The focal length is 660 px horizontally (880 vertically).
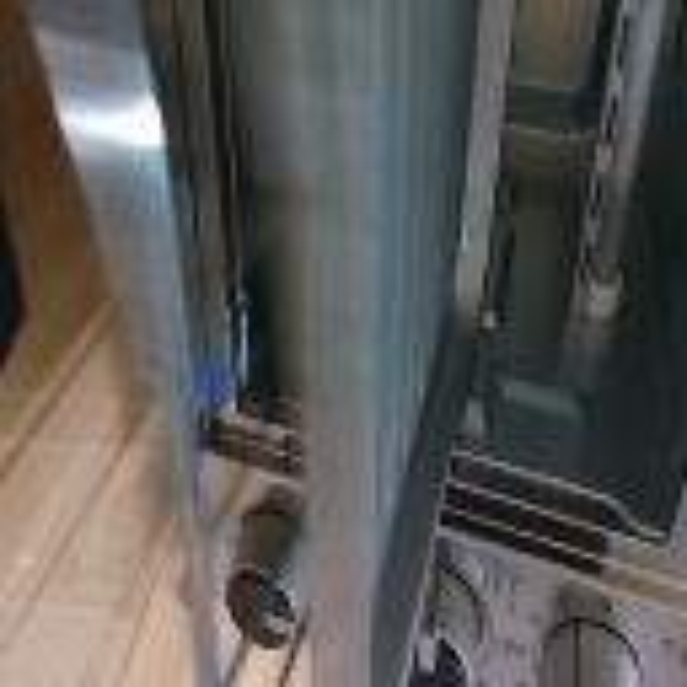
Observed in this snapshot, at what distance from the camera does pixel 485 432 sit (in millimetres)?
259

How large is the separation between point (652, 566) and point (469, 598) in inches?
2.52

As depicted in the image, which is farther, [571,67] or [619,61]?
[571,67]

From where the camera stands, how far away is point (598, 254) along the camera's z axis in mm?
308

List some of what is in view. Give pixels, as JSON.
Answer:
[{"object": "tray handle", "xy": [120, 201]}]

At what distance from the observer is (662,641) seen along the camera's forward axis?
23.9cm

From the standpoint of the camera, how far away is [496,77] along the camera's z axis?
0.858ft

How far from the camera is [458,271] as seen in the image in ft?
0.95

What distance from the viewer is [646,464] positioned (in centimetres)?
25.1

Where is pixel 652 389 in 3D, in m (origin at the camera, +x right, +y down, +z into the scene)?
(0.127, 0.015, 0.276)

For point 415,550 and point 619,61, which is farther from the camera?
point 619,61

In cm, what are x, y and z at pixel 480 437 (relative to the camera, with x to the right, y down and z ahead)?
(5.3, 2.8, 25.7)

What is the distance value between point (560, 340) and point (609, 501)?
0.07 meters

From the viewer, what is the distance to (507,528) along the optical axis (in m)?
0.25

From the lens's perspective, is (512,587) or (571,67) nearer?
(512,587)

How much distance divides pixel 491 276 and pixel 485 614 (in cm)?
12.6

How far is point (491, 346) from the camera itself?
293 millimetres

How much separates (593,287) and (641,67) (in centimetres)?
7.6
